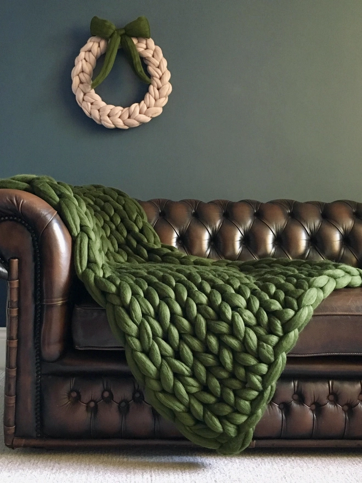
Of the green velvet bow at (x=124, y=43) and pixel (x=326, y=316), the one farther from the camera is the green velvet bow at (x=124, y=43).
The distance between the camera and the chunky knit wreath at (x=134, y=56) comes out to 2.25 m.
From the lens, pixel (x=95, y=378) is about 1.57 m away.
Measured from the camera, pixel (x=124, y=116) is 2.26 m away.
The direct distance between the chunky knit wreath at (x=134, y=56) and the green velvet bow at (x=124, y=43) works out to 0.07 m.
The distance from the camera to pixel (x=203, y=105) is 2.32 m.
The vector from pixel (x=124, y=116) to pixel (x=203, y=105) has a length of 0.30 m.
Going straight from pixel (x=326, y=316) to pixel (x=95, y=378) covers 0.58 m.
